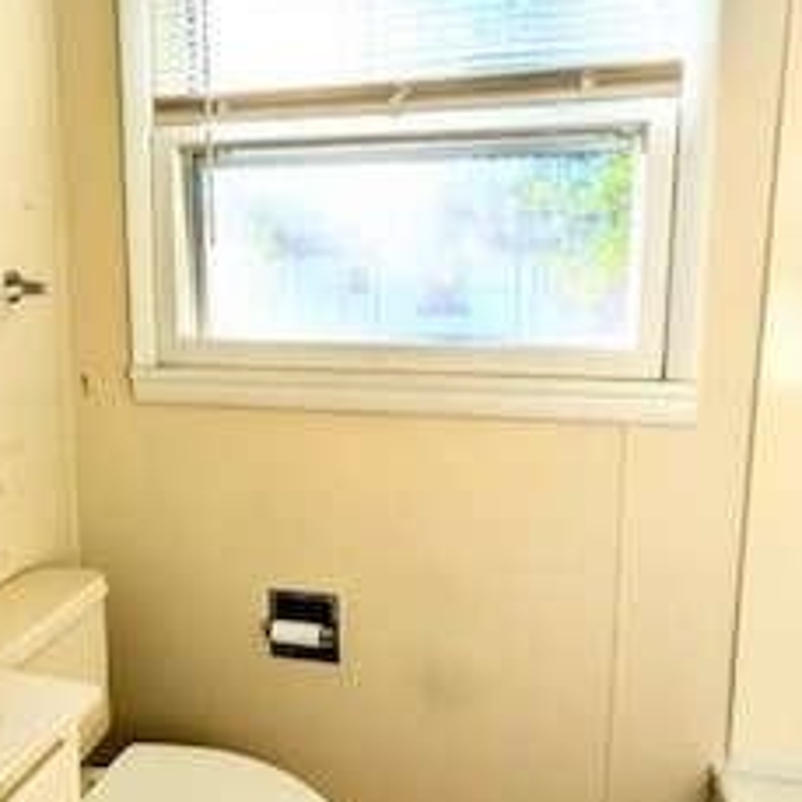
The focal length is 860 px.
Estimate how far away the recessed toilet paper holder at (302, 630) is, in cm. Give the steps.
Opposite edges: (263, 626), (341, 626)
Actual span ≈ 16.4 cm
Span in pixels = 341 - 263 = 78 px
Depth = focal length * actual span / span in pixels = 860 * 16.4 / 78 = 180.8 cm
